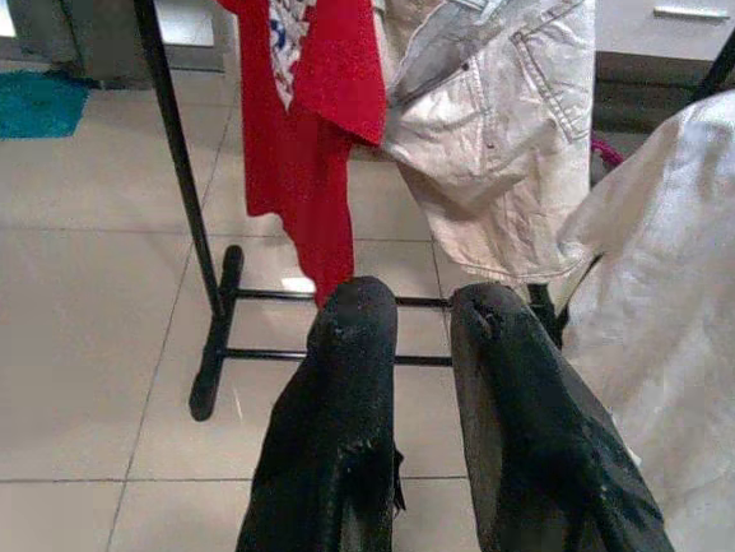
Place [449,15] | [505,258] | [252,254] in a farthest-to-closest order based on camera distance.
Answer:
[252,254] > [505,258] > [449,15]

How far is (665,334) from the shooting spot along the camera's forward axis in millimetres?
341

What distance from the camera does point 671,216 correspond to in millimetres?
328

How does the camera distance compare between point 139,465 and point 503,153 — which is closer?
point 503,153

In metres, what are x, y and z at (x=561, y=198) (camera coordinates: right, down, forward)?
(0.200, -0.080, 0.526)

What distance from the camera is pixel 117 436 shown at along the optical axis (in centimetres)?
80.4

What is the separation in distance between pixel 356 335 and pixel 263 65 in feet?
1.933

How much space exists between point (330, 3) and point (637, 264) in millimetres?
304

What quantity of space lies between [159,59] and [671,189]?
1.715ft

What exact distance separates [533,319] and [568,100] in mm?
436

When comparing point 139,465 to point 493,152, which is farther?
point 139,465

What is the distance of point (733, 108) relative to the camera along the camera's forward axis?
300 mm

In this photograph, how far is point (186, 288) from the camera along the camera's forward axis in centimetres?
96.5

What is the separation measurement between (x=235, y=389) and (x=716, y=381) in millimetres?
704

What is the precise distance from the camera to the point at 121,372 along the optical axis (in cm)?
85.7

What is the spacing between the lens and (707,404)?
316 millimetres

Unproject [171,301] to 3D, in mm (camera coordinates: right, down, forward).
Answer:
(-354, 46, 941)

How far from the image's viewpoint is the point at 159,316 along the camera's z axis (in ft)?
3.019

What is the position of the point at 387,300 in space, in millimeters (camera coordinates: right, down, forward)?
(4, 4, 91)

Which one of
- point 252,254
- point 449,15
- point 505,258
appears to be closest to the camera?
point 449,15

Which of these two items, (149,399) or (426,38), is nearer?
(426,38)

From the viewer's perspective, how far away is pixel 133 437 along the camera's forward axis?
2.637ft

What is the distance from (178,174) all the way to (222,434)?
40.5 centimetres
